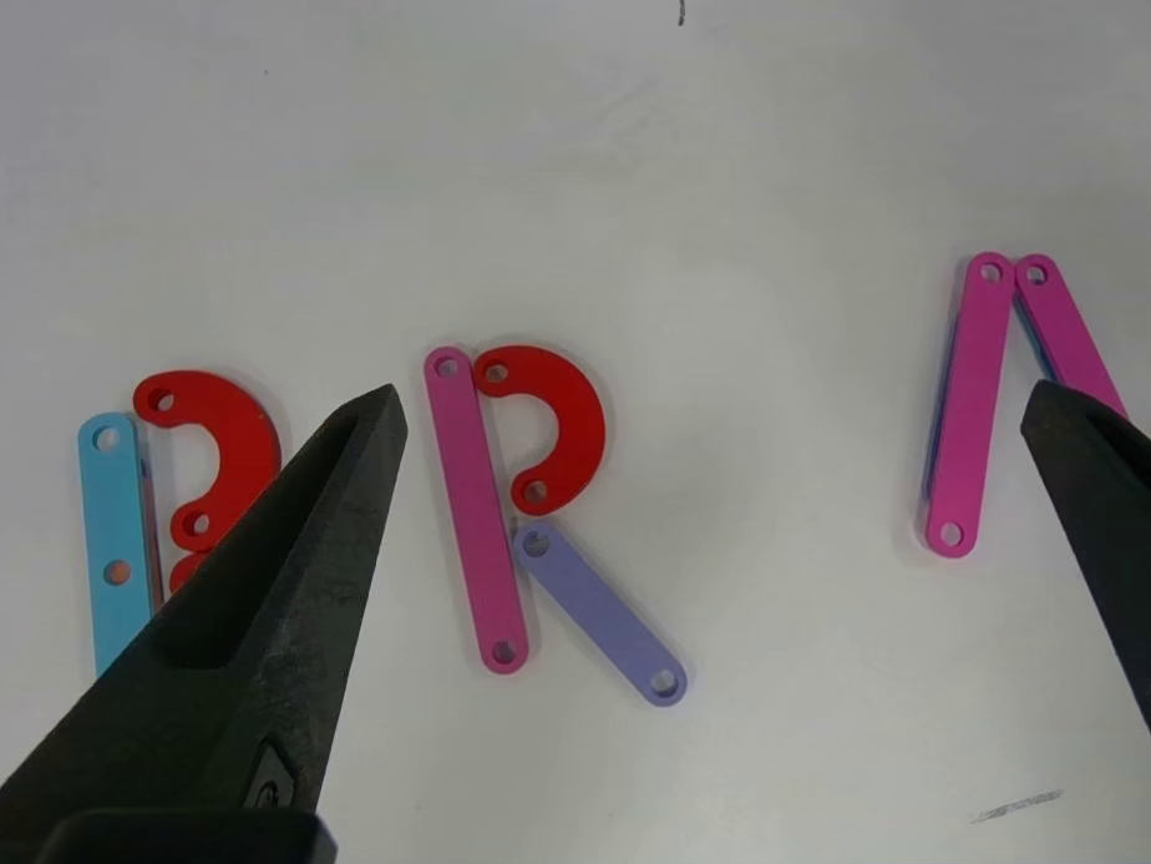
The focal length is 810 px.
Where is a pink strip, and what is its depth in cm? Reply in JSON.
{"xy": [449, 369], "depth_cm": 32.8}
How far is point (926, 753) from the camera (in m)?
0.308
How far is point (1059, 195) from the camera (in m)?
0.369
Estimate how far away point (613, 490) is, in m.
0.324
